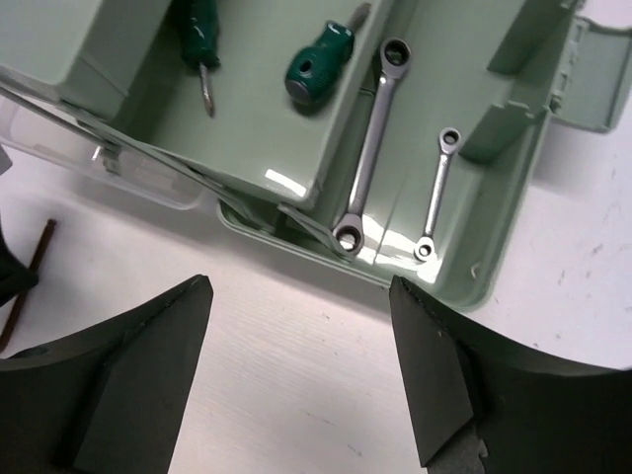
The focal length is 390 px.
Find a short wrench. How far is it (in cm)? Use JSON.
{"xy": [438, 193], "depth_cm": 38.7}
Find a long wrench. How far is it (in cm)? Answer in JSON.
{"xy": [371, 149], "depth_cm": 39.2}
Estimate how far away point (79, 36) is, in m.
0.20
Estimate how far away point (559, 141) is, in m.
0.39
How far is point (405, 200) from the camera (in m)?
0.39
